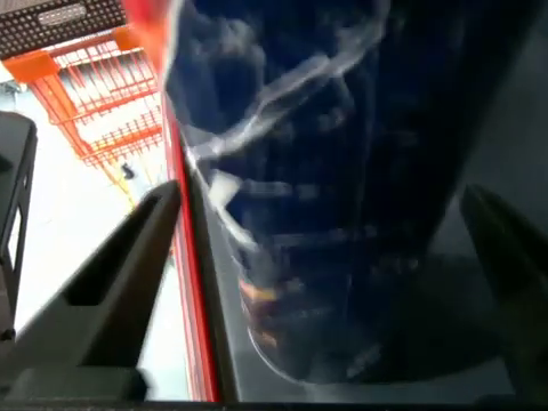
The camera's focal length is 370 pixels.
Camera distance of the spot at pixel (35, 62)?
[a] 97 cm
[b] 62 cm
[c] 150 cm
[d] 40 cm
Answer:
[b]
Given the spot at pixel (225, 262) and the spot at pixel (410, 313), return the one farther from the camera.
[a] the spot at pixel (410, 313)
[b] the spot at pixel (225, 262)
Answer:
[b]
distance the spot at pixel (35, 62) and the spot at pixel (410, 313)
[a] 40 cm
[b] 23 cm
[c] 121 cm
[d] 69 cm
Answer:
[d]
Which of the spot at pixel (255, 361) or the spot at pixel (524, 182) is the shorter distance from the camera?
[a] the spot at pixel (524, 182)
[b] the spot at pixel (255, 361)
Answer:
[b]
Compare the depth of the spot at pixel (413, 395) and the spot at pixel (223, 279). Which is farther?
[a] the spot at pixel (223, 279)
[b] the spot at pixel (413, 395)
Answer:
[a]
